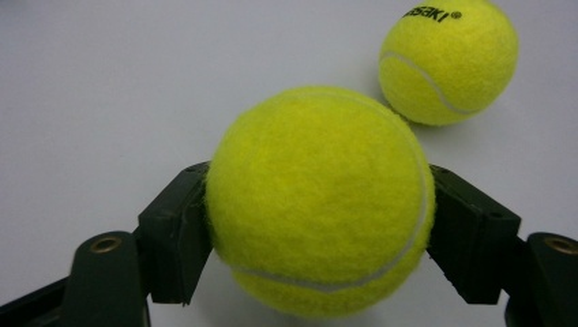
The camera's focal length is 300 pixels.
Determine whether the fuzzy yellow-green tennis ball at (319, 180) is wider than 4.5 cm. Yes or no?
yes
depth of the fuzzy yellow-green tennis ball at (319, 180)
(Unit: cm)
6.8 cm
